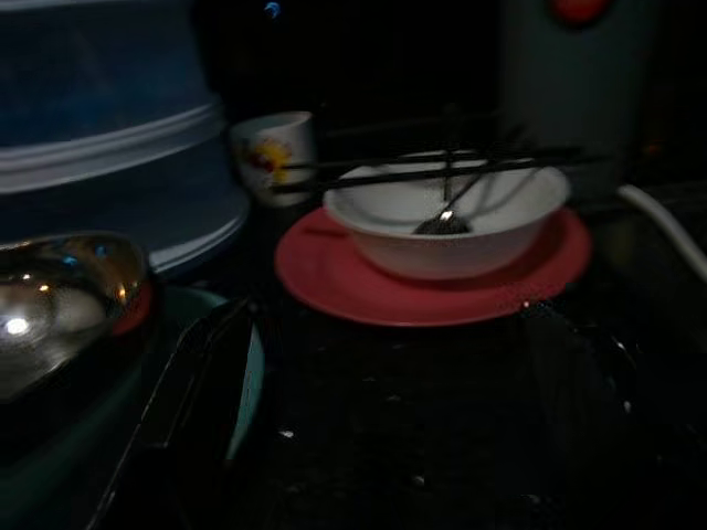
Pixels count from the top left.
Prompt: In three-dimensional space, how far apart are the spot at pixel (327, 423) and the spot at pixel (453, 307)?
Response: 10.3 cm

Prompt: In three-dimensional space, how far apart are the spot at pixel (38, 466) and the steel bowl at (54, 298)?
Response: 10.1 cm

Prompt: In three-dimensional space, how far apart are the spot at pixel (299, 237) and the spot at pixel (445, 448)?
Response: 21.3 cm

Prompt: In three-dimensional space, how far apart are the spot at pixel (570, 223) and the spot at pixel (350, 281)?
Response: 16.1 cm

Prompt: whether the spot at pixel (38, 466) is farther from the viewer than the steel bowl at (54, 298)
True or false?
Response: False

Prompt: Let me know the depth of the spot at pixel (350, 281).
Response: 31.4 cm

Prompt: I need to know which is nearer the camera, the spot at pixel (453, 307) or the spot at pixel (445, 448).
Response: The spot at pixel (445, 448)

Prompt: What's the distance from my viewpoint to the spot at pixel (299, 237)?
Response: 36.2 cm

